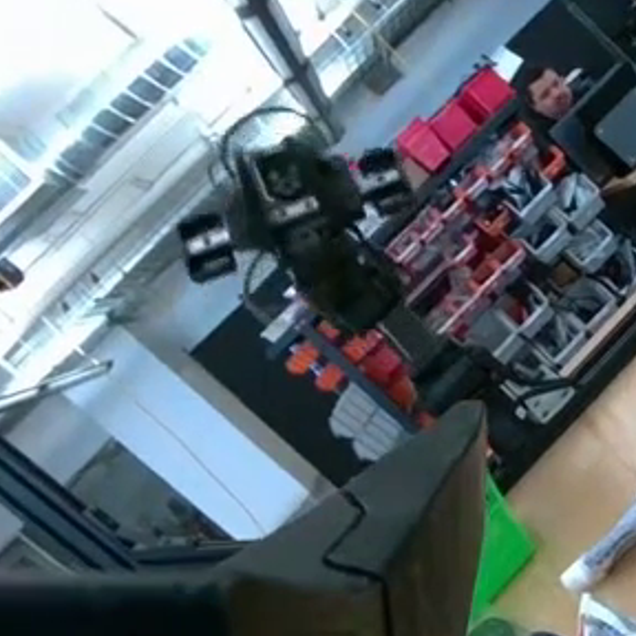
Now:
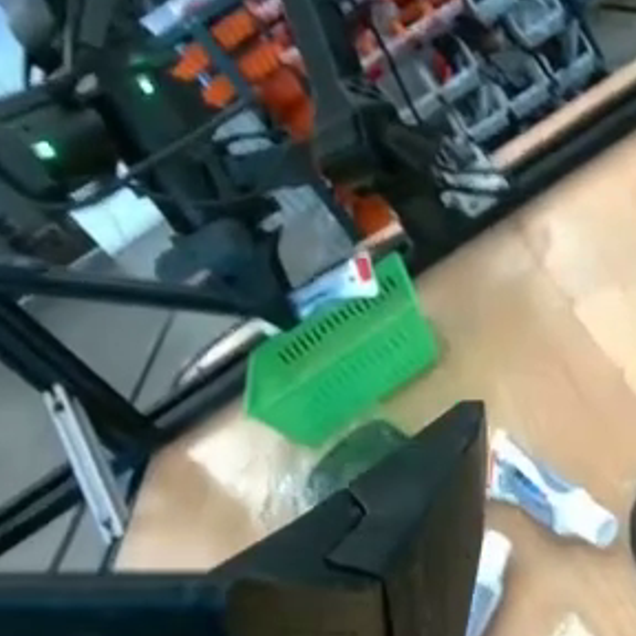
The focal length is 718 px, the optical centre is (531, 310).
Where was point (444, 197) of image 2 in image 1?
[519, 412]
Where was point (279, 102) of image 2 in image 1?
[381, 373]
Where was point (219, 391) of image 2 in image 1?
hidden
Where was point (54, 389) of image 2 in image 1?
out of view
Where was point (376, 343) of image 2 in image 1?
hidden
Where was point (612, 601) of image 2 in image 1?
out of view
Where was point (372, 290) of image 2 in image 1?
hidden
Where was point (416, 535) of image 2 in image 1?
on the gripper
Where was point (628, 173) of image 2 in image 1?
out of view
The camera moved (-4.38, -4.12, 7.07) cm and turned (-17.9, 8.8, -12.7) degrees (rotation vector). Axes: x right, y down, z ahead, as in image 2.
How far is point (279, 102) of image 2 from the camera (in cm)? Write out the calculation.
In image 1: (381, 373)
Lens distortion: small
Without the rotation = (381, 373) rotated by (17.9, -8.8, 12.7) degrees = (270, 94)
Disparity in x = 270 - 279 = -9 px, too small to triangulate
Estimated depth: about 263.4 cm
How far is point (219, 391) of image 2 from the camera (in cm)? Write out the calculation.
In image 1: hidden, so can't triangulate
Estimated depth: about 69.7 cm
